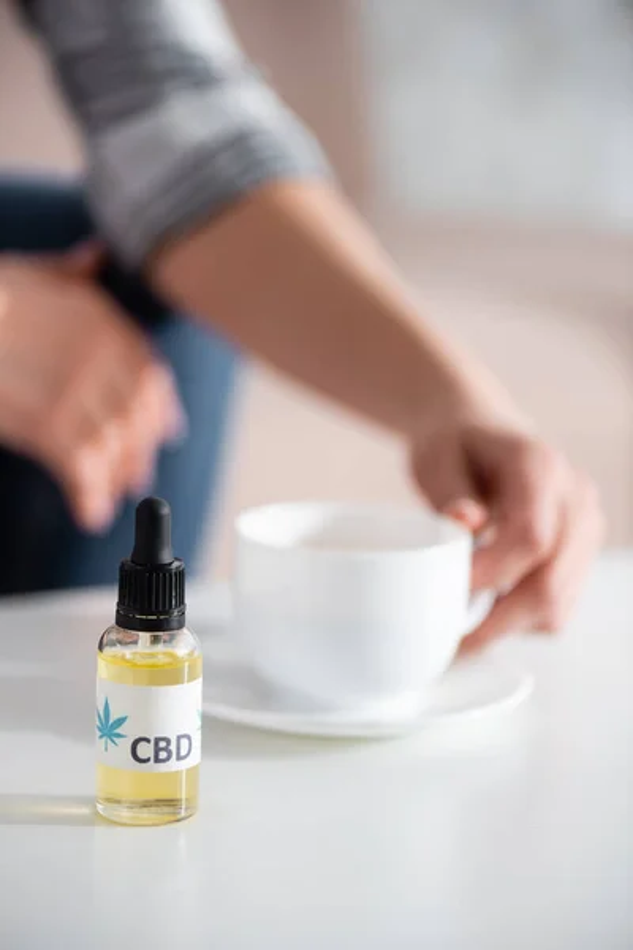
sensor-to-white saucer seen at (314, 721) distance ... 74.2 centimeters
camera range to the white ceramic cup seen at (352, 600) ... 73.1 centimeters
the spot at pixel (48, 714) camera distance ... 77.3 centimeters
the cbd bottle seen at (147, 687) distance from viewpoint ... 65.2 centimeters
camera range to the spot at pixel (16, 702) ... 78.6 centimeters
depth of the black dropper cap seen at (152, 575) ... 65.4 centimeters
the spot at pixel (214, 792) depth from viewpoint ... 69.8 centimeters
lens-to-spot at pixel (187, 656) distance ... 66.3 centimeters
